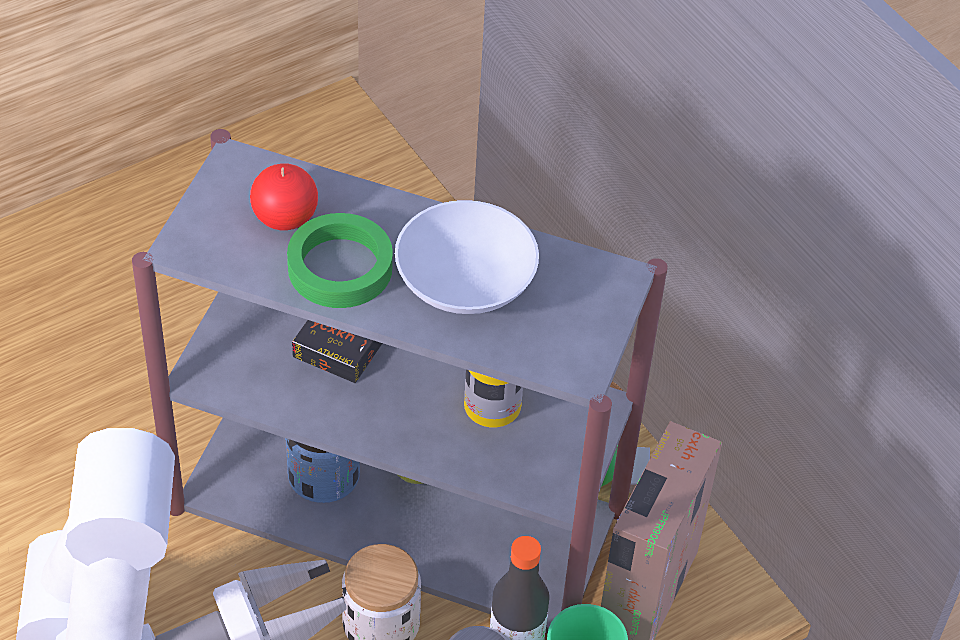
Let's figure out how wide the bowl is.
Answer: 0.14 m
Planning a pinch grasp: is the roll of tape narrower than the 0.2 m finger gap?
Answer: yep
